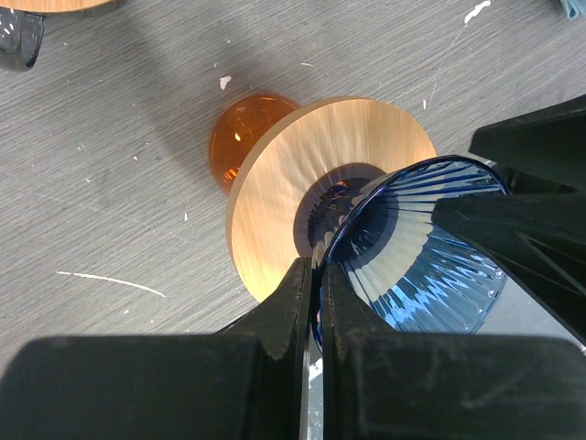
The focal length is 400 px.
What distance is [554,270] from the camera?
5.31 inches

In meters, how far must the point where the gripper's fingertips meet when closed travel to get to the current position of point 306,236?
0.045

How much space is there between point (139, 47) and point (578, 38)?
0.432 metres

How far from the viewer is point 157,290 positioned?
13.11 inches

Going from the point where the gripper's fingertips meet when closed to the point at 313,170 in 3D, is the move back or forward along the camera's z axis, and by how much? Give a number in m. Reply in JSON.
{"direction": "forward", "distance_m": 0.031}

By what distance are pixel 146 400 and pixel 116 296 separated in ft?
1.051

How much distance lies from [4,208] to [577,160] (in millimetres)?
322

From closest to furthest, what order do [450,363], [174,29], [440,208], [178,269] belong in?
1. [450,363]
2. [440,208]
3. [174,29]
4. [178,269]

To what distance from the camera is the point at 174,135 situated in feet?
0.950

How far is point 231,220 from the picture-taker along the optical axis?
7.01 inches

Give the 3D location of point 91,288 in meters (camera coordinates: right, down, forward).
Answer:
(-0.153, 0.052, 0.311)

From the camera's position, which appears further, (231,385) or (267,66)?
(267,66)

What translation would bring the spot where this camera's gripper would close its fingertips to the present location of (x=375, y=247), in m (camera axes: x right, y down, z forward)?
(0.033, -0.006, 0.043)

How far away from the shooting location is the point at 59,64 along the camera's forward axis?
0.249 metres

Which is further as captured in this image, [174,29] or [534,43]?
[534,43]

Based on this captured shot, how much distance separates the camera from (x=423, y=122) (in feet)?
1.203

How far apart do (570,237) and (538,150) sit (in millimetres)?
55

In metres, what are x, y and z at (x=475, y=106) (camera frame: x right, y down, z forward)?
(0.183, -0.113, 0.384)

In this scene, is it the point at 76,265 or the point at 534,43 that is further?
the point at 534,43

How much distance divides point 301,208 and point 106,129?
0.538 ft

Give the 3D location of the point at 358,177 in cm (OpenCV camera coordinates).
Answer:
(3.2, -2.1, 19.1)

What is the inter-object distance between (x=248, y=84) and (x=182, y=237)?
0.425ft

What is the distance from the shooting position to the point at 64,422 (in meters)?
0.031

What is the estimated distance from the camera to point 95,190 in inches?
11.21

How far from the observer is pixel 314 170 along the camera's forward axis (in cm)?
18.1

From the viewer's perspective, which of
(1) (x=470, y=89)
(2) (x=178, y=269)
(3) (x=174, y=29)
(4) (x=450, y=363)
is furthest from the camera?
(1) (x=470, y=89)

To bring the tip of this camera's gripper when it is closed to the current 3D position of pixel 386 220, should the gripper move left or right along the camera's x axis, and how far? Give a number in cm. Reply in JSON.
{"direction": "right", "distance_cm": 3.8}
